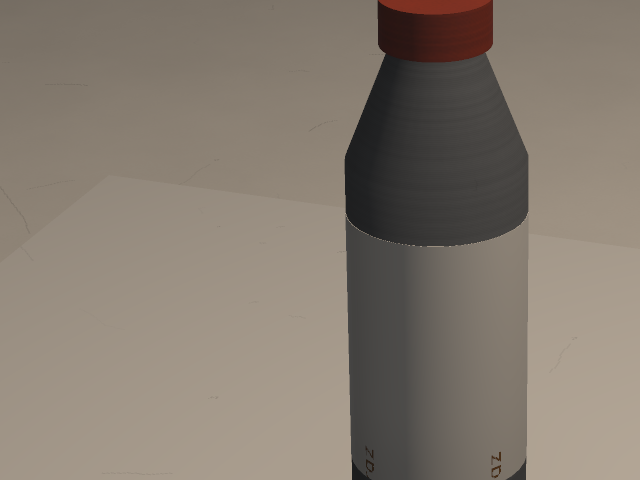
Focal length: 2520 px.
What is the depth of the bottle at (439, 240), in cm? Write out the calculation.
Real size ≈ 4.8 cm
Endpoints: (346, 240), (527, 240)
Size in the image = 527 - 346 = 181 px
Distance from the camera = focal length × real size / size in the image = 2520 × 4.8 / 181 = 66.8 cm
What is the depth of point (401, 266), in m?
0.660
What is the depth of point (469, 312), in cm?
66.4
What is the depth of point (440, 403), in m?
0.674
